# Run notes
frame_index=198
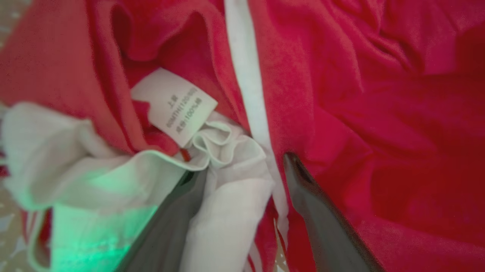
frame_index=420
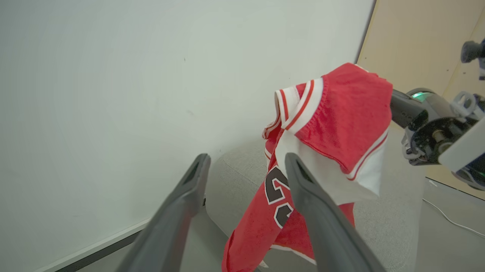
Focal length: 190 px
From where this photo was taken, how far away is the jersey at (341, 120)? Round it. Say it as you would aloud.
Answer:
Seventeen centimetres
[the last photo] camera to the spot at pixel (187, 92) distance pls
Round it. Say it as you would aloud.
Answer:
Fifty-eight centimetres
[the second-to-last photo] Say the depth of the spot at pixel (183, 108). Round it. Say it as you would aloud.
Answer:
Nine centimetres
